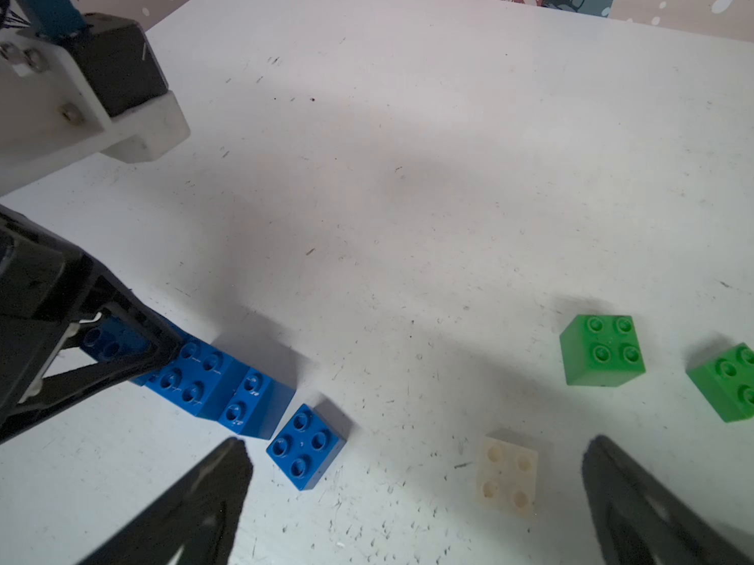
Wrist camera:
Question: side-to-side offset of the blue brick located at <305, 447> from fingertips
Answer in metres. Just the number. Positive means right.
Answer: -0.066

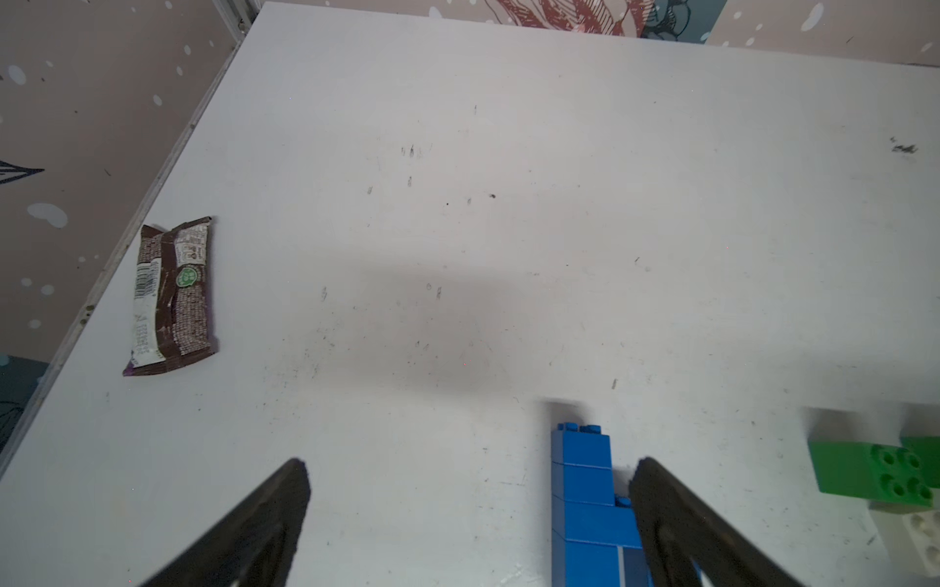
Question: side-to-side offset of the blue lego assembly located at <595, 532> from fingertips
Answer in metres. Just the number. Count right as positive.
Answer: 0.077

